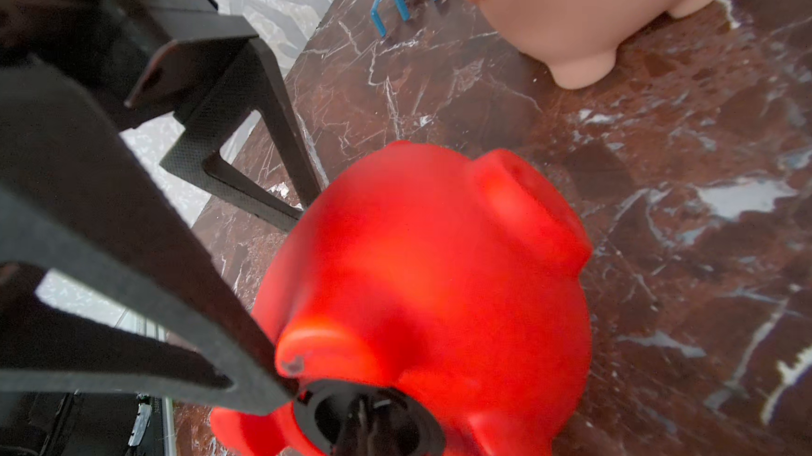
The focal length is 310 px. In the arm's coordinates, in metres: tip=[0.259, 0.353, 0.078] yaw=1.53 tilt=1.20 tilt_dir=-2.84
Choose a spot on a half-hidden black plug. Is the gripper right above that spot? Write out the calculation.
Half-hidden black plug: pixel (416, 441)
Going straight down, the gripper lands at: (365, 413)
Gap right in the image ≈ 0.015 m
Gap up in the image ≈ -0.007 m
Image right, in the arm's axes = (cos(yaw), sin(yaw)) = (cos(1.53), sin(1.53)) = (0.041, 0.999)
Image up, in the arm's axes = (-sin(yaw), cos(yaw)) = (-0.999, 0.041)
Move = gap right × image right + gap up × image up = 0.015 × (0.041, 0.999) + (-0.007) × (-0.999, 0.041) = (0.008, 0.015) m
Goal = tip + move = (0.259, 0.353) + (0.008, 0.015) = (0.267, 0.368) m
Length of the move = √(0.008² + 0.015²) = 0.017 m
Lined up (within 0.02 m)? 0.017 < 0.02, so yes
